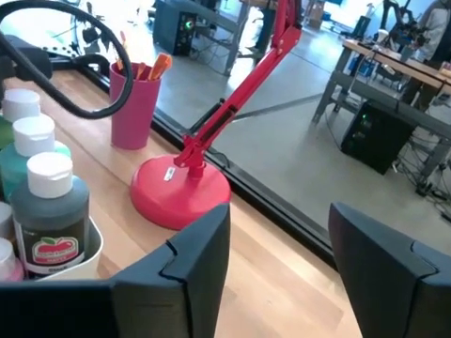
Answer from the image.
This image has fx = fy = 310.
[INFO] forward gripper travel left to the white cap at (49,164) (cm): 10
[INFO] claw tip to the red cup distance (cm): 44
[INFO] the white cap at (49,164) sideways correction (cm; use signs: + is left): 16
